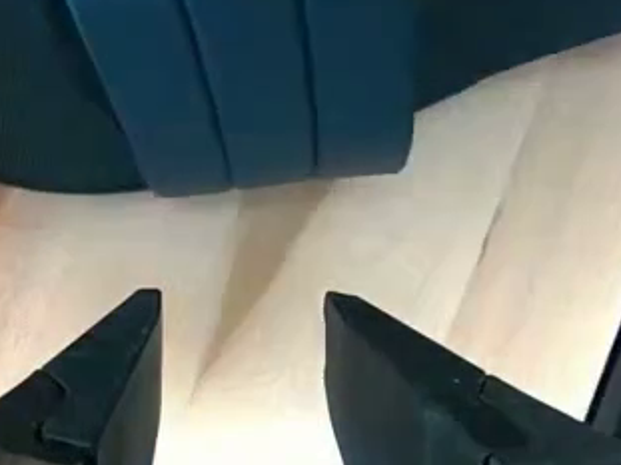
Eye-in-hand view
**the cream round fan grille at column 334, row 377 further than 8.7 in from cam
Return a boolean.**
No cream round fan grille in view, so I can't say.

